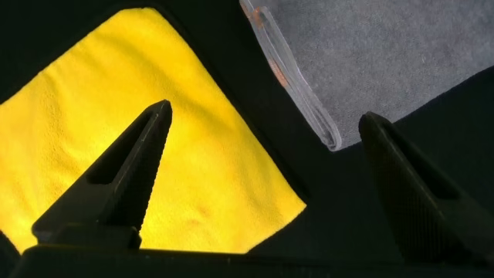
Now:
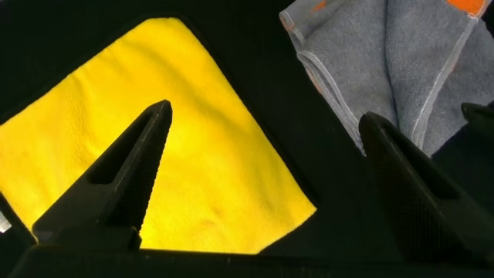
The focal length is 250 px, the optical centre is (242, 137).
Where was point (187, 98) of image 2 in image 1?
[166, 93]
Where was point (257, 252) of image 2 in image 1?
[246, 252]
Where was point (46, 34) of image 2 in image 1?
[13, 28]
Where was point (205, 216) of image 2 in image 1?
[191, 216]
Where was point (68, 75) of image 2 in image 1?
[39, 72]
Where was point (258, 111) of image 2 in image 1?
[243, 105]
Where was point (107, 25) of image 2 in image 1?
[79, 18]
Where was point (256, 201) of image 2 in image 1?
[243, 199]
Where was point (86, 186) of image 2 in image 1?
on the gripper
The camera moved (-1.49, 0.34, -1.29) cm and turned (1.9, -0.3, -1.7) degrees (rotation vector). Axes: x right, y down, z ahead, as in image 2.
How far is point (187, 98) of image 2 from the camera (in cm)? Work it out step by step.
Match in image 1: (166, 93)
Lens distortion: small
Without the rotation = (166, 93) rotated by (-1.9, 0.3, 1.7) degrees = (169, 99)
Parallax in x = 169 - 187 = -18 px
Pixels from centre = 169 - 242 = -73 px
Depth = (focal length · move right - pixels from centre · move ahead) / parallax = (250 · (-1.49) - (-73) · (-1.29)) / (-18) = (-372.5 - 94.17) / (-18) = -466.67 / (-18) = 25.9 cm
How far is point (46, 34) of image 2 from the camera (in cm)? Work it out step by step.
Match in image 1: (13, 28)
Lens distortion: small
Without the rotation = (13, 28) rotated by (-1.9, 0.3, 1.7) degrees = (22, 32)
Parallax in x = 22 - 46 = -24 px
Pixels from centre = 22 - 242 = -220 px
Depth = (focal length · move right - pixels from centre · move ahead) / parallax = (250 · (-1.49) - (-220) · (-1.29)) / (-24) = (-372.5 - 283.8) / (-24) = -656.3 / (-24) = 27.3 cm
